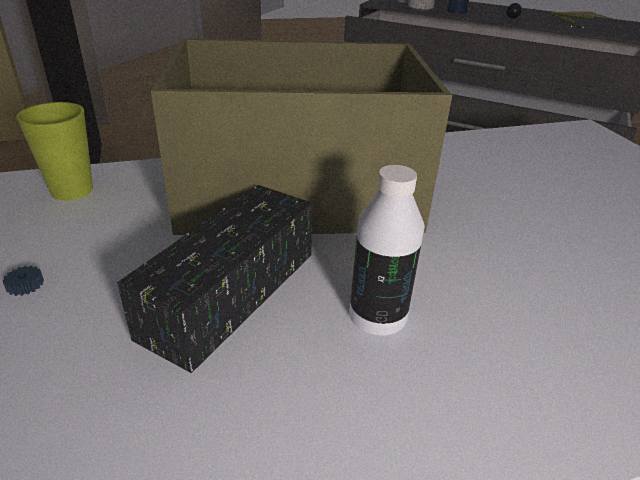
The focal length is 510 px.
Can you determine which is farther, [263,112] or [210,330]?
[263,112]

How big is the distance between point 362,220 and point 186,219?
0.797 feet

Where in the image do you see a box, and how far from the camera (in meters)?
[216,276], 0.426 meters

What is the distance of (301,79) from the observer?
693mm

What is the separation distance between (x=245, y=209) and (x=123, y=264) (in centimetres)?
15.0

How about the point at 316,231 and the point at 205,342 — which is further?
the point at 316,231

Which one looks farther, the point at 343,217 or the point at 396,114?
the point at 343,217

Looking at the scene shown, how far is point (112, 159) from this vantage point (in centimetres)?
228.4

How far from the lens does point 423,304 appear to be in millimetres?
512

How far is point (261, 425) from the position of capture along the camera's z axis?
15.40 inches

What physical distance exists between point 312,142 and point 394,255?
0.179 metres

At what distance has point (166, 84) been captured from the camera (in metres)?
0.534

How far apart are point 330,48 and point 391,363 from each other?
42.8cm

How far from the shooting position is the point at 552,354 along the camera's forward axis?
46.3cm

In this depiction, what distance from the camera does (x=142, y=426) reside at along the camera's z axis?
38.6 cm

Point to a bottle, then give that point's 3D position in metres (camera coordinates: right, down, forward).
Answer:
(387, 254), at (0.056, 0.012, 0.421)

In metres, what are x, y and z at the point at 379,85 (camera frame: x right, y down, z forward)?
(0.082, -0.213, 0.705)

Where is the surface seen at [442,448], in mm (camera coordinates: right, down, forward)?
(92, 156, 381)

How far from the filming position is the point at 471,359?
45.4 centimetres
